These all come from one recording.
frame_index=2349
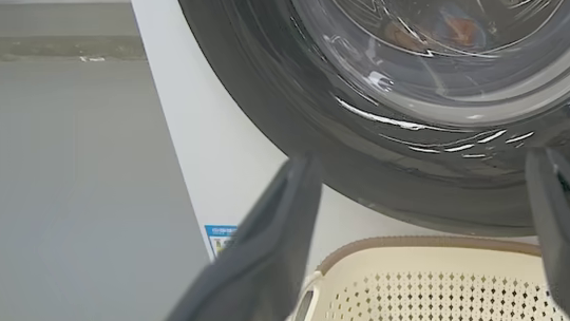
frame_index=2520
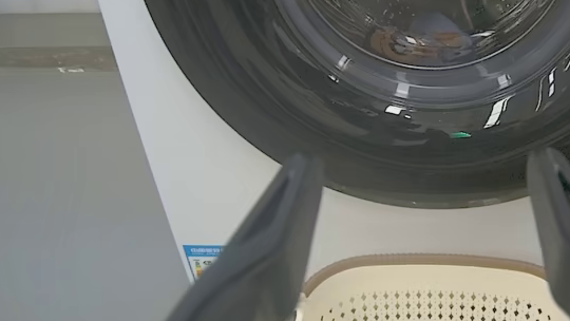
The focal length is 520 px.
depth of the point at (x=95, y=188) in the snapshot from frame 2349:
0.936 meters
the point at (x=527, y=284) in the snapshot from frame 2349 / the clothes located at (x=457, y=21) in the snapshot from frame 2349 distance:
0.295 meters
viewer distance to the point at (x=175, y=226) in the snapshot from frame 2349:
0.828 meters
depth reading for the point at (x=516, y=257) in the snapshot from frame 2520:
0.539 meters
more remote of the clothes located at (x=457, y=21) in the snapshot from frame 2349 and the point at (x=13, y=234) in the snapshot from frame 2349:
The point at (x=13, y=234) in the snapshot from frame 2349
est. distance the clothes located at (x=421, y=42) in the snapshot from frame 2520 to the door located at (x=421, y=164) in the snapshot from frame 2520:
0.108 meters
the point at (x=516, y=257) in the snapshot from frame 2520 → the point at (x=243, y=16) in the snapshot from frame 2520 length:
0.374 meters
